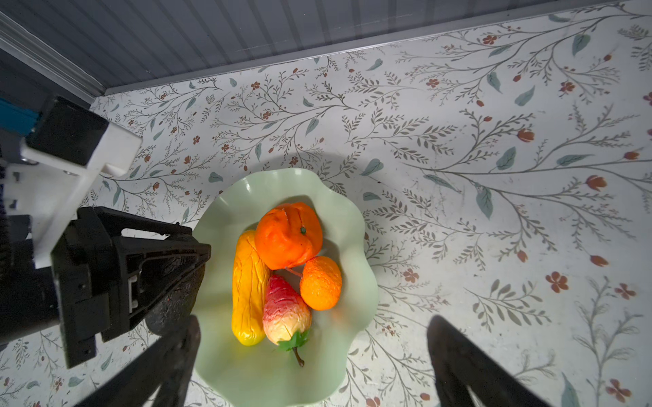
Is the small orange near column 320, row 286 under 30 mm wide?
no
Toward the small orange near column 320, row 286, how far does the fruit bowl near column 256, row 375 need to go in each camera direction: left/right, up/down, forward/back? Report lengths in mm.
66 mm right, then 93 mm up, then 13 mm back
If the fruit bowl near column 256, row 375 were slid to the yellow fruit near column 252, row 273, which way would it move in the image, down or up?
up
